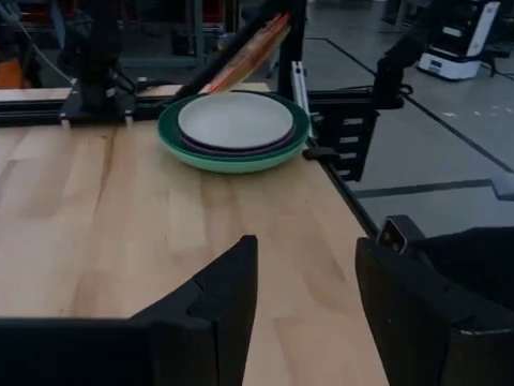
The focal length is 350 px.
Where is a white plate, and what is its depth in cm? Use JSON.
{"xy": [235, 121], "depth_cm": 58.3}
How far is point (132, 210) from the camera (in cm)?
45.6
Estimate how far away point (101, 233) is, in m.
0.417
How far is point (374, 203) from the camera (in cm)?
195.6
